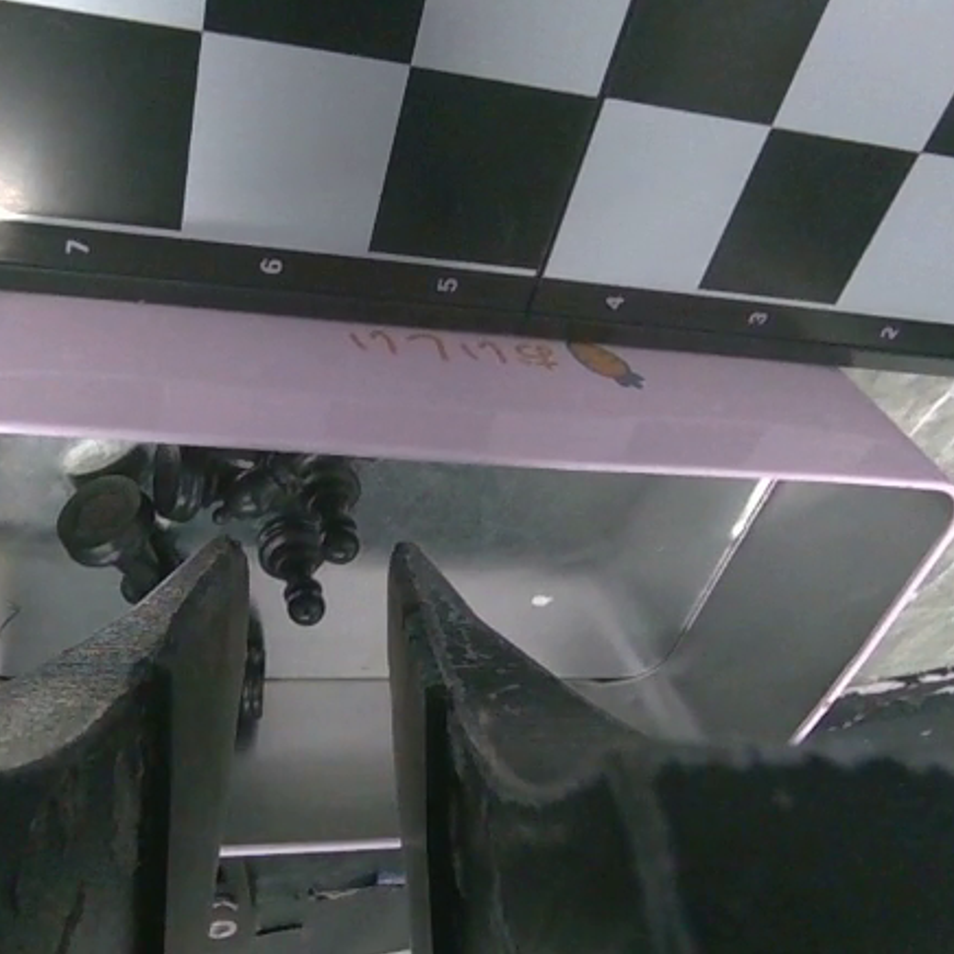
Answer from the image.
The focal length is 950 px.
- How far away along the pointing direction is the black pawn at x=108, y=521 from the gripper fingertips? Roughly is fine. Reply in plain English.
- The black pawn at x=108, y=521 lies ahead of the gripper tips, along the gripper axis, by 3 centimeters.
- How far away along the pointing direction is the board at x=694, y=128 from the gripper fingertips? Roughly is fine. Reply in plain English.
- The board at x=694, y=128 lies ahead of the gripper tips, along the gripper axis, by 6 centimeters.
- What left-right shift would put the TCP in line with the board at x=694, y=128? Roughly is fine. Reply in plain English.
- For the fingers to line up with the board at x=694, y=128, the hand should shift 6 centimeters to the right.
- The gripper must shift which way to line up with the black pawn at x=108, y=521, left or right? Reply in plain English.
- To reach the black pawn at x=108, y=521, the hand has to go left.
